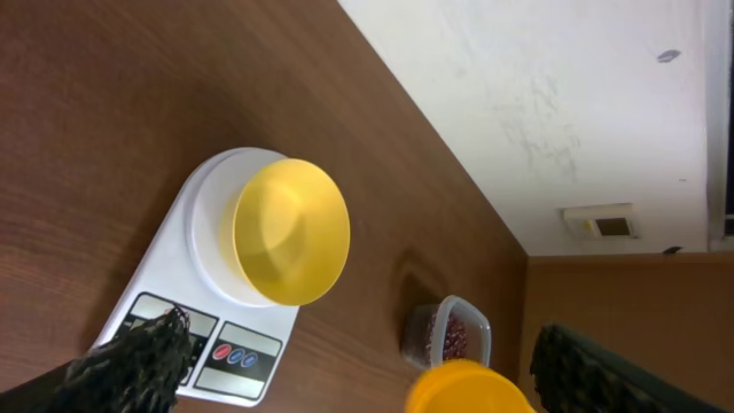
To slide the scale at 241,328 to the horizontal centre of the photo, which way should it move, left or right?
right
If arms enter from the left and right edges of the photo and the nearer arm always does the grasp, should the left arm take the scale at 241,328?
yes
